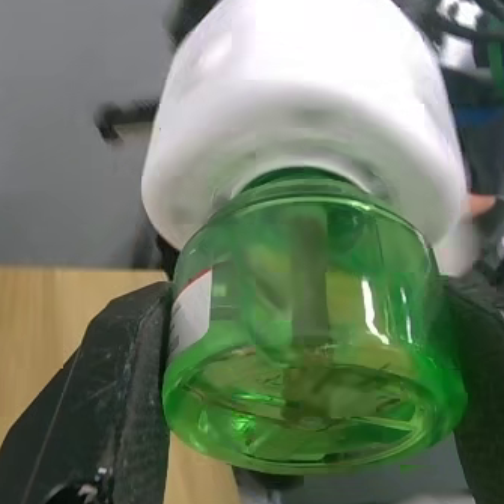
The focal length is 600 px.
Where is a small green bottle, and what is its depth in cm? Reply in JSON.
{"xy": [310, 367], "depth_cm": 7.4}
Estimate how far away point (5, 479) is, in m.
0.061
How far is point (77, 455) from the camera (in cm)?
6.1
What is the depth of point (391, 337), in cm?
7.4
